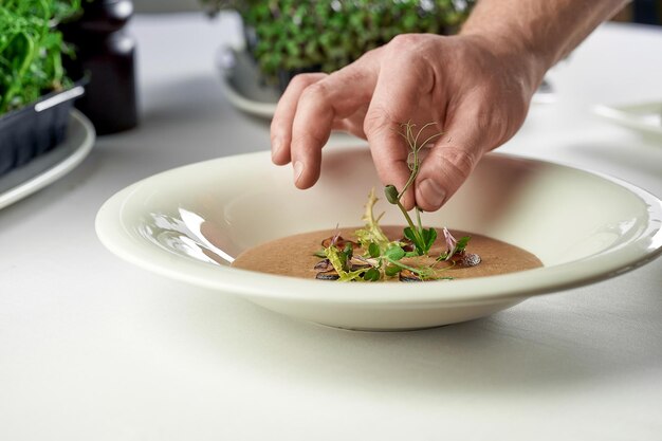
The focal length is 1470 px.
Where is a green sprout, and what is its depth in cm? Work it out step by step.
Position in the image: (396, 196)
Edges: (410, 122), (419, 255)
Span in the image = √((419 - 410)² + (255 - 122)²) = 133 px
Actual span ≈ 6.5 cm
Distance = focal length × actual span / span in the image = 1470 × 6.5 / 133 = 71.8 cm
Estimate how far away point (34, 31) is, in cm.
88.0
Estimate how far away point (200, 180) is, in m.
0.781
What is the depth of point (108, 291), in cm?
74.1
